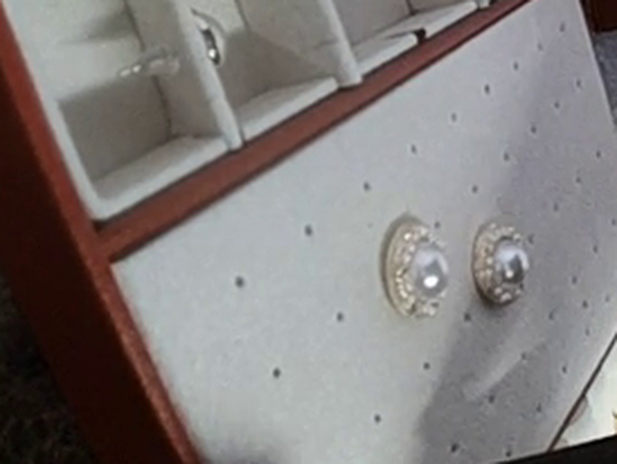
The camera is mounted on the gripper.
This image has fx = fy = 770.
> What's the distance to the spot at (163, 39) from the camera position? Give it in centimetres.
10.1
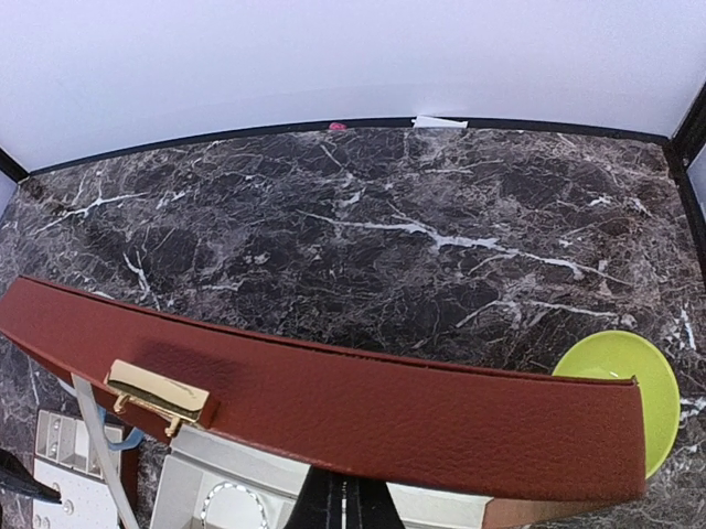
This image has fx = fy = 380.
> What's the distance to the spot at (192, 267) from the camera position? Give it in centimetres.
37.7
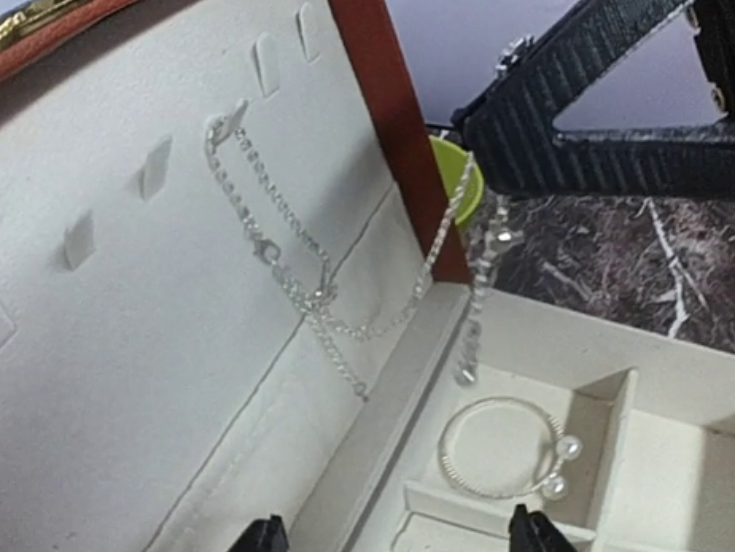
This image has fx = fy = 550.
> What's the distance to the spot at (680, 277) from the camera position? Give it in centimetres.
31.3
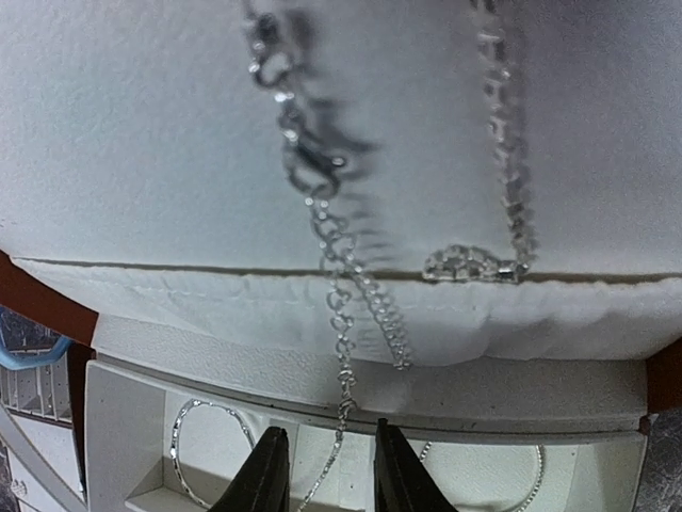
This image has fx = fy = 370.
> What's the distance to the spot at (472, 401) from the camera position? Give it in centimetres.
9.2
